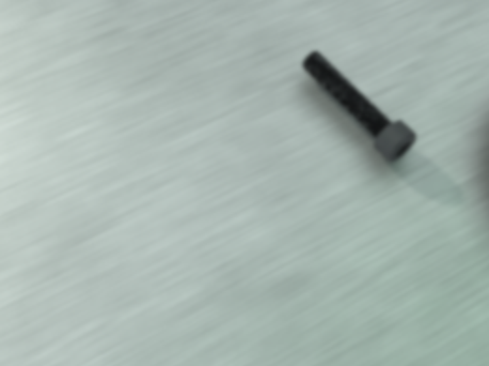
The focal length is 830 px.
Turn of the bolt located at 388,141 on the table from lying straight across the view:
52 deg
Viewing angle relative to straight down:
34 deg
